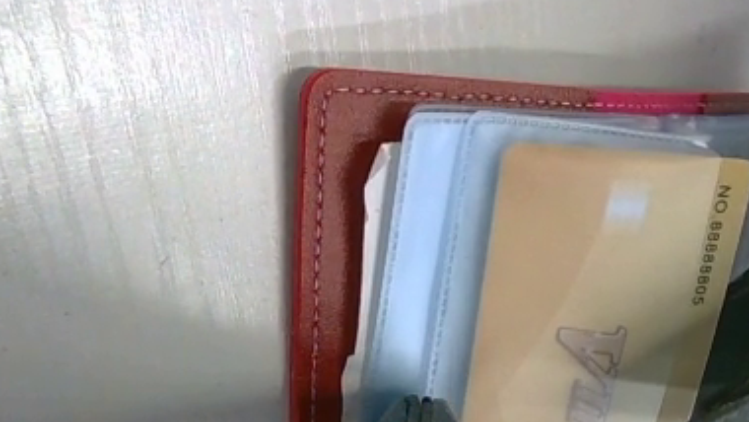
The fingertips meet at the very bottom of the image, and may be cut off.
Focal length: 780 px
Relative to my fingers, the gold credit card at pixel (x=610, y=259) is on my right.
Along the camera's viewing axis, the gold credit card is 146 mm out.
